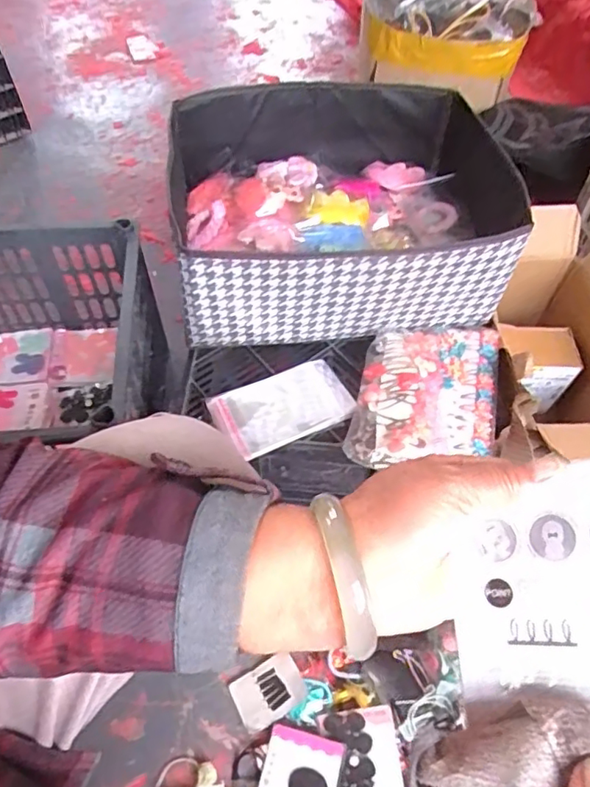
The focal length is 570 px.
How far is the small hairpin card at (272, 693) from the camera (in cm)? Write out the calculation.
Edges: (237, 712), (299, 671)
True size ≈ 9.1 cm
Size in pixels = √((299 − 237)² + (712 − 671)²) = 74 px
Distance = focal length × true size ÷ size in pixels = 570 × 9.1 ÷ 74 = 70.1 cm
